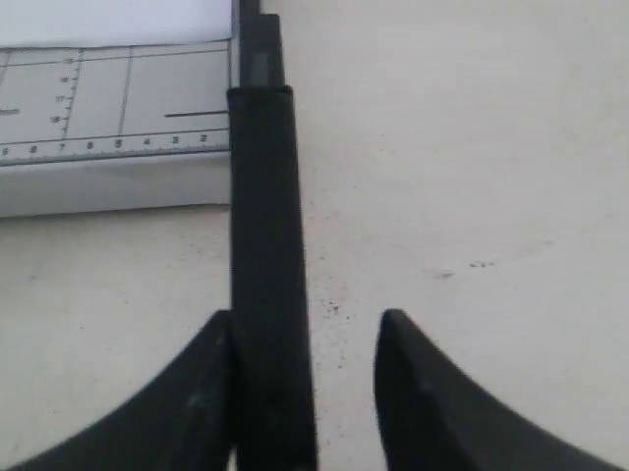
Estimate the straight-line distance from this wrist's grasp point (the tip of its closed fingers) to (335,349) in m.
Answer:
0.056

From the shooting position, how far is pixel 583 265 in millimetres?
185

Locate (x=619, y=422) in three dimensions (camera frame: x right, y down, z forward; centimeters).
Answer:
(9.9, 6.7, 15.8)

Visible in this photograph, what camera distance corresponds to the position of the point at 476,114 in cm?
22.4

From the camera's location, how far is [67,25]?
20.9 cm

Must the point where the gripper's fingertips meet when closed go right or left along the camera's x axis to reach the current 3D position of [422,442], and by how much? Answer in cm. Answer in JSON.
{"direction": "right", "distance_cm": 1.9}

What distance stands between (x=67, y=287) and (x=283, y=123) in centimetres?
12.3

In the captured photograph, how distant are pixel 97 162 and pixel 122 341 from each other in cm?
6.5

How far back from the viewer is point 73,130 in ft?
0.590

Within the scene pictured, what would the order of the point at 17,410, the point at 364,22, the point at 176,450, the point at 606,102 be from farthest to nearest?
the point at 364,22
the point at 606,102
the point at 17,410
the point at 176,450

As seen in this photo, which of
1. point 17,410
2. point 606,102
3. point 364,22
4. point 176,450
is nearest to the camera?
point 176,450

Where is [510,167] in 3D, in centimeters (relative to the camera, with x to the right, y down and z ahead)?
(8.5, -2.0, 20.9)

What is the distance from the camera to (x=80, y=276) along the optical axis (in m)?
0.191

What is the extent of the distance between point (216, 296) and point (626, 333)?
148mm

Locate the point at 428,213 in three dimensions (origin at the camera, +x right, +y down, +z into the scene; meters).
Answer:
(0.048, 0.000, 0.199)

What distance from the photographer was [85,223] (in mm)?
203

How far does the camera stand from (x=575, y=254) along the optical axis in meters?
0.187

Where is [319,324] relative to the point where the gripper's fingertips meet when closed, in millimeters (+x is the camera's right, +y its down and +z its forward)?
(3, 8, 57)

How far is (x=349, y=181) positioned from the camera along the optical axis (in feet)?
0.684

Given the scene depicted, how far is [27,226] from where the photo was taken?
203mm

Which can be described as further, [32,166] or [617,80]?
[617,80]

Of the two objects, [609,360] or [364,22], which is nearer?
[609,360]

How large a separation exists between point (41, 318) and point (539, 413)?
0.586ft

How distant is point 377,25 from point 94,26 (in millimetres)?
138

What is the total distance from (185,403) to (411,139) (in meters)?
0.169

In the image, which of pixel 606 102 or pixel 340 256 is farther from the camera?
pixel 606 102

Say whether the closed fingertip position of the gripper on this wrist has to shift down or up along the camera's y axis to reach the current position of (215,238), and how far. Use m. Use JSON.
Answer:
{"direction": "up", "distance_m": 0.022}
